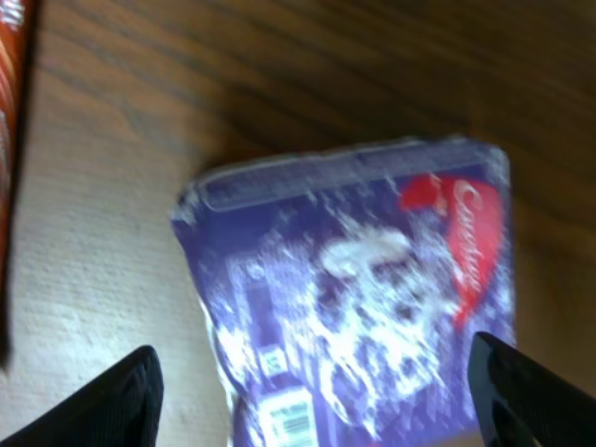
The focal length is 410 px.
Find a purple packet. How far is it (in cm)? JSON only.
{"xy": [346, 244], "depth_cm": 13.6}
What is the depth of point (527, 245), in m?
0.225
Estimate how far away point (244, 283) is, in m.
0.132
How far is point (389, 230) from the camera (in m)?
0.140
